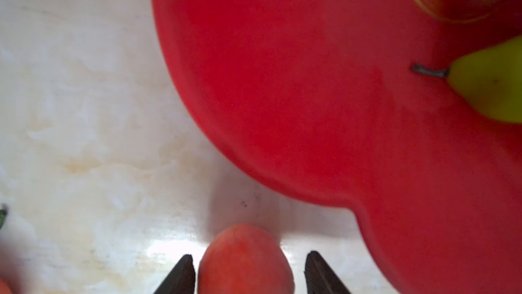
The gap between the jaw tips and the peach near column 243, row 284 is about 16 millimeters.
